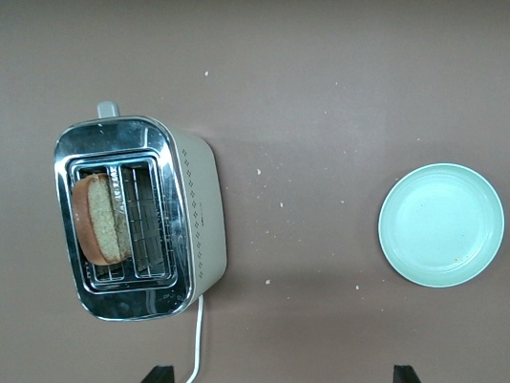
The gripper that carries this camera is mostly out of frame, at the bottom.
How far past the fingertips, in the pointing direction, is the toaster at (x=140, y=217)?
31.8 cm
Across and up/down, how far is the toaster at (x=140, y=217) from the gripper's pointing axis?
left: 20.7 cm; up: 5.5 cm
